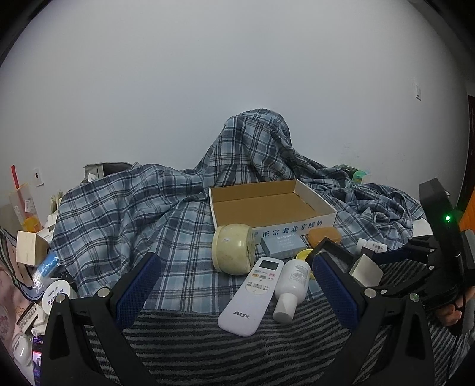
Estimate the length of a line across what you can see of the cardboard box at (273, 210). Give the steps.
True size ≈ 26.0 cm
Edges: (212, 218), (330, 204)
Size in pixels = √((330 - 212)² + (218 - 204)²) = 119 px
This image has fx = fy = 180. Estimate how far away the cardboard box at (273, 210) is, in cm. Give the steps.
Depth = focal length × true size / size in pixels = 180 × 26.0 / 119 = 39.3 cm
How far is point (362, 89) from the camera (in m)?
0.534
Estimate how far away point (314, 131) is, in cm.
59.7
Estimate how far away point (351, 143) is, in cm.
63.7
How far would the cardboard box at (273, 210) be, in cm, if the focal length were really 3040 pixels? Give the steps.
Depth = focal length × true size / size in pixels = 3040 × 26.0 / 119 = 664.2 cm
